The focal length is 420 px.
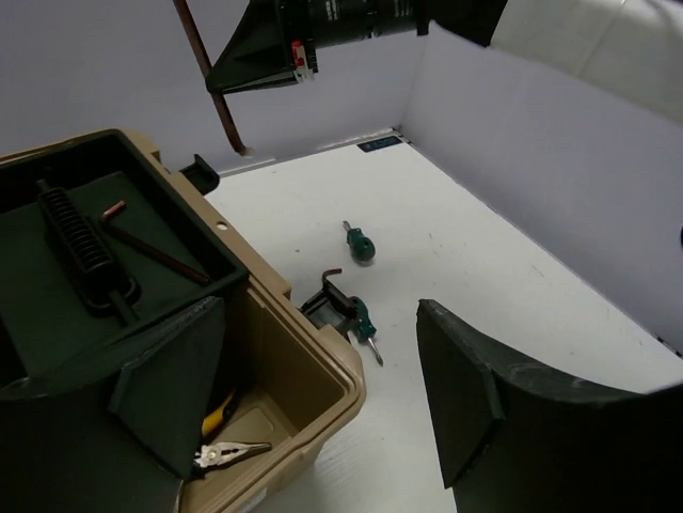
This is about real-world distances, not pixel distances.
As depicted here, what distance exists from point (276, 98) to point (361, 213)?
10.10 inches

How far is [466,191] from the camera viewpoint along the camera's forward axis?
2.729 ft

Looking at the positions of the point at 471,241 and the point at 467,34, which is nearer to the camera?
the point at 467,34

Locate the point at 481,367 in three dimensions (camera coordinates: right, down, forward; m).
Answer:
(0.030, 0.022, 0.084)

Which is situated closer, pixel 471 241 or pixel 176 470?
pixel 176 470

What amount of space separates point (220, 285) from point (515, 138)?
65.0 centimetres

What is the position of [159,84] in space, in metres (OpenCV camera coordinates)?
(-0.257, -0.259, 0.615)

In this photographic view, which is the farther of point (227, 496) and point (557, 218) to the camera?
point (557, 218)

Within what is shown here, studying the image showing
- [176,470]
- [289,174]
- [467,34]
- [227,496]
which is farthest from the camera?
[289,174]

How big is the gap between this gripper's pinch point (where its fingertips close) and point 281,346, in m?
0.247

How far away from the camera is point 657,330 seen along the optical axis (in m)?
0.673

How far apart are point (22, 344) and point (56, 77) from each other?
36.8cm

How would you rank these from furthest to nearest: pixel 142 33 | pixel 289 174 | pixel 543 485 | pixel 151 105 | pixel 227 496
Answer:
pixel 289 174, pixel 151 105, pixel 142 33, pixel 227 496, pixel 543 485

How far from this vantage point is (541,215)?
2.556 feet

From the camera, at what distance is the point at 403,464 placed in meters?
0.455

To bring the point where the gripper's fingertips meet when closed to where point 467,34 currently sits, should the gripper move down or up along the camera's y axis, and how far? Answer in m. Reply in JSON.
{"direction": "up", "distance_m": 0.187}

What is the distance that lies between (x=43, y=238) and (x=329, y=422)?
0.357m

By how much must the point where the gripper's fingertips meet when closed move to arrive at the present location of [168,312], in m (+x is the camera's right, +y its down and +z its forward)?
(-0.128, 0.025, 0.188)

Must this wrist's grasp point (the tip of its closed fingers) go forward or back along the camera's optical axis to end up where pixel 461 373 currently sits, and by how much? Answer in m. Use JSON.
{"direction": "back", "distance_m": 0.054}

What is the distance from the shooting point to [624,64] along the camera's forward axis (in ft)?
0.890

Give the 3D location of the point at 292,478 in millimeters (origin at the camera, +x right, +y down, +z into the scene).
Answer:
(-40, 214, 410)

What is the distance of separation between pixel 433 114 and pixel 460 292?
458mm

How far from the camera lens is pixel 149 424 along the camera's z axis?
9.2 centimetres

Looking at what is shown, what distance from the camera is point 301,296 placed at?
1.947 ft

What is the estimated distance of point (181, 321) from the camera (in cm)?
11.6

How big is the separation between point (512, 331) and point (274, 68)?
476 mm

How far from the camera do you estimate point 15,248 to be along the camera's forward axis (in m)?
0.421
